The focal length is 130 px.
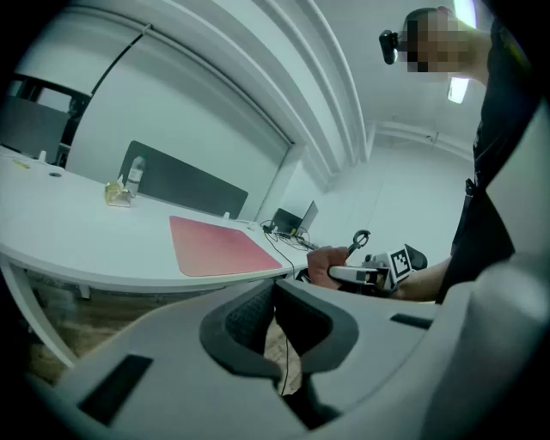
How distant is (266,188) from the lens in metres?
1.47

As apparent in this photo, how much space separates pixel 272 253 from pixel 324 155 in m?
1.71

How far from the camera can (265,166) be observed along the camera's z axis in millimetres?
1340

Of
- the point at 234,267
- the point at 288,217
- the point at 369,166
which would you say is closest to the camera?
the point at 234,267

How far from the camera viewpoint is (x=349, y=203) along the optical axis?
6.423 ft

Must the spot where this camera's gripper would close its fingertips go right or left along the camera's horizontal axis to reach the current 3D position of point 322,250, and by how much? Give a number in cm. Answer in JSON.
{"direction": "right", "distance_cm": 9.1}

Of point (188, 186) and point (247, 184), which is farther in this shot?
point (247, 184)

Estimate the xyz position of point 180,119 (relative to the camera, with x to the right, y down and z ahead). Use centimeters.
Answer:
(-65.2, -68.5, 64.8)

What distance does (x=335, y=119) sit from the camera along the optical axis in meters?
1.04

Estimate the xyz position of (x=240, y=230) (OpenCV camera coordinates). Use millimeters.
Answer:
(-232, 81, 841)

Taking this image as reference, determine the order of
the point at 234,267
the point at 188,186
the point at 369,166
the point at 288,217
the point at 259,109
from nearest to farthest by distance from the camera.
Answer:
the point at 234,267 < the point at 188,186 < the point at 259,109 < the point at 288,217 < the point at 369,166

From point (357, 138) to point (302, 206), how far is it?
1.11 meters

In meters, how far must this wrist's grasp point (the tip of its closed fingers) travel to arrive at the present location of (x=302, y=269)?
0.71

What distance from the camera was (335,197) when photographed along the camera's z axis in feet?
6.85

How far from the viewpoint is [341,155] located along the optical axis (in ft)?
6.21

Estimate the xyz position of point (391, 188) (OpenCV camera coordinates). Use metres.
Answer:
(1.864, -0.482, 1.639)

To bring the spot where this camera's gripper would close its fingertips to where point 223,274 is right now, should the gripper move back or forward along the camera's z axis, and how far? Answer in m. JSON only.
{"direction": "forward", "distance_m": 0.229}

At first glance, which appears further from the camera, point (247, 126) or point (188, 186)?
point (247, 126)

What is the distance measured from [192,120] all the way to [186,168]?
1.465 feet

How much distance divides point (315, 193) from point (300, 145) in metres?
0.82

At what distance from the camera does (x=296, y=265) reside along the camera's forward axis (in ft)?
2.28

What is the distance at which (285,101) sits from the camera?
0.95 m

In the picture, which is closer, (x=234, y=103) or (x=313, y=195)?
(x=234, y=103)

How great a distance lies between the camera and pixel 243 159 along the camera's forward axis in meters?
1.13

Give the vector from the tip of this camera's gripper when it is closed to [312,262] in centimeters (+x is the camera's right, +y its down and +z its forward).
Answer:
(7.0, 3.8, 14.6)

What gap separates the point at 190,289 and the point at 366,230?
1366 mm

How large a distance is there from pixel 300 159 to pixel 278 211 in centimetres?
65.2
